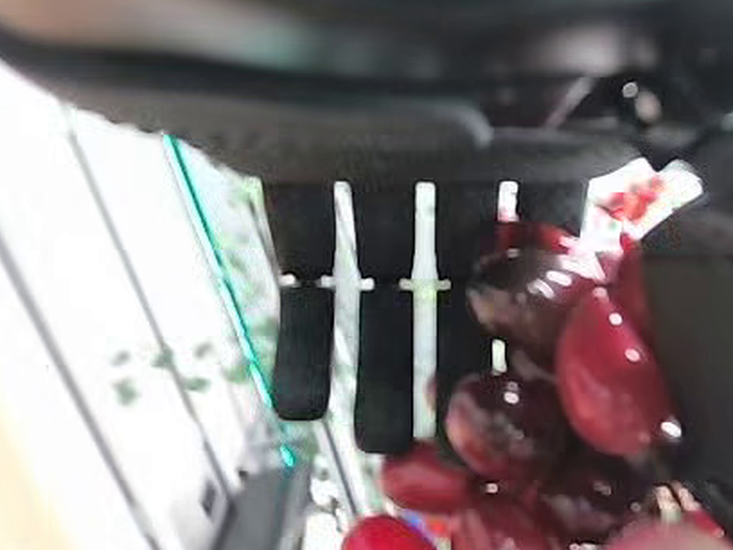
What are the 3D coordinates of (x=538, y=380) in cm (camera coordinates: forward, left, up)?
(9.0, -2.9, -1.8)

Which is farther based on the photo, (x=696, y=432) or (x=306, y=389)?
(x=306, y=389)

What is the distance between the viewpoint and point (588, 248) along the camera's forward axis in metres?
0.104

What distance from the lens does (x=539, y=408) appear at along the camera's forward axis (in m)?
0.086

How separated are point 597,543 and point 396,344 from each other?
62mm

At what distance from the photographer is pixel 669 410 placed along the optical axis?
72 millimetres

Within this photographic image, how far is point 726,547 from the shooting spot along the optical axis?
6.8cm

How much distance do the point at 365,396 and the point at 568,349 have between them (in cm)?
5.7

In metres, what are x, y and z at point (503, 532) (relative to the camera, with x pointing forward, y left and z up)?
(0.079, -0.021, -0.040)

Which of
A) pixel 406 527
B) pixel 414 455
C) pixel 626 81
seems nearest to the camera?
pixel 626 81

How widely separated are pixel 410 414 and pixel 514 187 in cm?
5.3

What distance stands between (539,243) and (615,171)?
3.4 cm

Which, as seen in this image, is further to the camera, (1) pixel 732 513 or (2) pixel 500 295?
(2) pixel 500 295

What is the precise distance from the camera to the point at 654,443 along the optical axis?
2.85 inches

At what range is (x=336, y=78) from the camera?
0.058m

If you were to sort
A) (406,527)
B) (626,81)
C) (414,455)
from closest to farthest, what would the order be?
(626,81) < (406,527) < (414,455)

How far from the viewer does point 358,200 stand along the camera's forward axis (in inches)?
4.49

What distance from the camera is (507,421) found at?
0.085m

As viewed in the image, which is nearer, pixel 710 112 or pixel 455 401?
pixel 710 112

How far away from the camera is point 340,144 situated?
0.075 metres

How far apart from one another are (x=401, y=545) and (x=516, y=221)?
0.224ft

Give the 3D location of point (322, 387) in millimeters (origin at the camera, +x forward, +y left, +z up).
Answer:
(129, 10, -26)

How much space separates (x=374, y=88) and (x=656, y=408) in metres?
0.055
